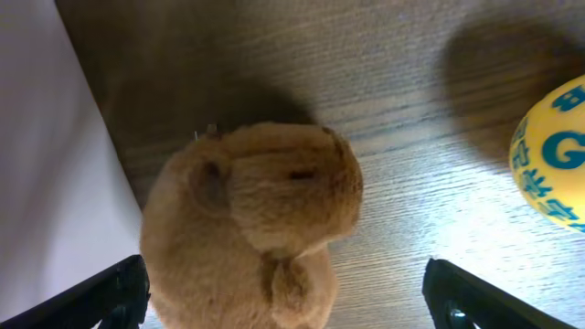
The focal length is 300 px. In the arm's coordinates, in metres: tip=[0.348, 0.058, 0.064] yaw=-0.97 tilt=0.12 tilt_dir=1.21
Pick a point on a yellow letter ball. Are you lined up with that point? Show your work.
Yellow letter ball: pixel (547, 146)
Spot straight below the gripper: (290, 258)
Error right in the image ≈ 0.093 m
Error up in the image ≈ 0.035 m
Image right, in the arm's axes = (cos(yaw), sin(yaw)) = (cos(-0.97), sin(-0.97)) = (0.565, -0.825)
Image up, in the arm's axes = (-sin(yaw), cos(yaw)) = (0.825, 0.565)
Move = error right × image right + error up × image up = 0.093 × (0.565, -0.825) + 0.035 × (0.825, 0.565) = (0.081, -0.057) m
Goal = tip + move = (0.348, 0.058) + (0.081, -0.057) = (0.429, 0.001) m
Distance to move = √(0.081² + (-0.057)²) = 0.099 m
Lined up (within 0.02 m)? 0.099 ≥ 0.02, so no
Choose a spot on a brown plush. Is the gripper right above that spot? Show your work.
Brown plush: pixel (254, 200)
Spot straight below the gripper: (290, 258)
Error right in the image ≈ -0.012 m
Error up in the image ≈ 0.021 m
Image right, in the arm's axes = (cos(yaw), sin(yaw)) = (cos(-0.97), sin(-0.97)) = (0.565, -0.825)
Image up, in the arm's axes = (-sin(yaw), cos(yaw)) = (0.825, 0.565)
Move = error right × image right + error up × image up = -0.012 × (0.565, -0.825) + 0.021 × (0.825, 0.565) = (0.011, 0.022) m
Goal = tip + move = (0.348, 0.058) + (0.011, 0.022) = (0.359, 0.080) m
Distance to move = √(0.011² + 0.022²) = 0.025 m
Lined up (within 0.02 m)? 0.025 ≥ 0.02, so no
